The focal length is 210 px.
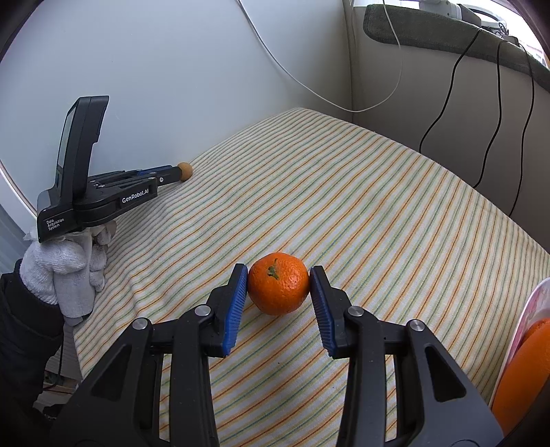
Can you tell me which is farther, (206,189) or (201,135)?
(201,135)

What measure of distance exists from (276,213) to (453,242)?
15.9 centimetres

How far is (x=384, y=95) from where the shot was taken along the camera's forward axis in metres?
0.322

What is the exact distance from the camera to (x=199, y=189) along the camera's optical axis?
230 millimetres

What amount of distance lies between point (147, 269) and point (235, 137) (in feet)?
0.708

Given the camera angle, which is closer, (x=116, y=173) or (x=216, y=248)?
(x=216, y=248)

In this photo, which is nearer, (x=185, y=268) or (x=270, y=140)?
(x=185, y=268)

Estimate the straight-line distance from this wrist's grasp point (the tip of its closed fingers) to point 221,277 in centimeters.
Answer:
5.0

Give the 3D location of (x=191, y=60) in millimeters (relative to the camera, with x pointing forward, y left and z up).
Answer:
(197, 107, 199)

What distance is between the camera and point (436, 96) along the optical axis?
228mm

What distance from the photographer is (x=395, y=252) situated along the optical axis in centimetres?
13.8

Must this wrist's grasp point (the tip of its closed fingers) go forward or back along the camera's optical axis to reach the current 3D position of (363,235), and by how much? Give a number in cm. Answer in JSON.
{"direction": "forward", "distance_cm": 2.5}

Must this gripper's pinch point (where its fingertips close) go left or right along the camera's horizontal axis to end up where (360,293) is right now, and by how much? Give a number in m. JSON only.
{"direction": "right", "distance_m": 0.056}

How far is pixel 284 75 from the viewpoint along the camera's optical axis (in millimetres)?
288

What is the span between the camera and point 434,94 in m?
0.227

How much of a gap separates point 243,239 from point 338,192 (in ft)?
0.308

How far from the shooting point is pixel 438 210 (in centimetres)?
14.8

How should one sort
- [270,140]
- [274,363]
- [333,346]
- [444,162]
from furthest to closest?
[444,162] > [270,140] > [274,363] > [333,346]

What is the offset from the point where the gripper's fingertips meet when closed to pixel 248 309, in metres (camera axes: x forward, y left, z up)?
(0.004, 0.020, -0.027)

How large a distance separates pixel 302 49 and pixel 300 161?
22.7 centimetres

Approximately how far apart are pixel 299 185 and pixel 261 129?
13.9 centimetres

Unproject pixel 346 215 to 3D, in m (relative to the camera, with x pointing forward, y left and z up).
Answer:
(0.170, -0.059, 0.002)

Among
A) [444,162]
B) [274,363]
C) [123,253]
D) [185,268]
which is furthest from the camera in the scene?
[444,162]

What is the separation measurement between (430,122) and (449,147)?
55 millimetres

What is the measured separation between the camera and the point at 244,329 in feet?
0.407

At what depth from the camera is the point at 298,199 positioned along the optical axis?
0.190 m

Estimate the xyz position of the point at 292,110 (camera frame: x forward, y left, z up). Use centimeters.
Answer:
(31.4, -2.7, 17.4)
